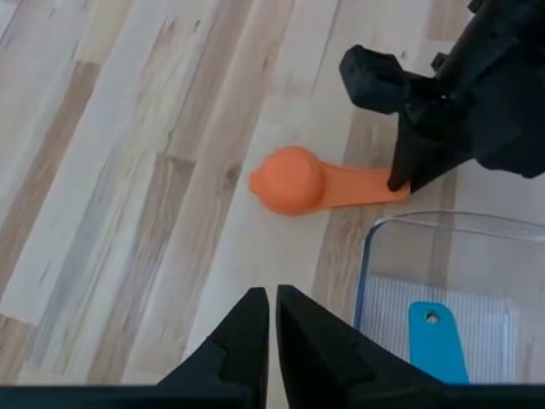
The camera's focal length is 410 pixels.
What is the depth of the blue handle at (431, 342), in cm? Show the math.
True size: about 3.4 cm
Edges: (409, 343), (459, 341)
Size in the image = sqrt((459 - 409)^2 + (343 - 341)^2) = 50 px
Depth = focal length * true size / size in the image = 410 * 3.4 / 50 = 27.9 cm
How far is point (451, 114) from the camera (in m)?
0.274
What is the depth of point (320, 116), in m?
0.396
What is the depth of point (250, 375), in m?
0.062
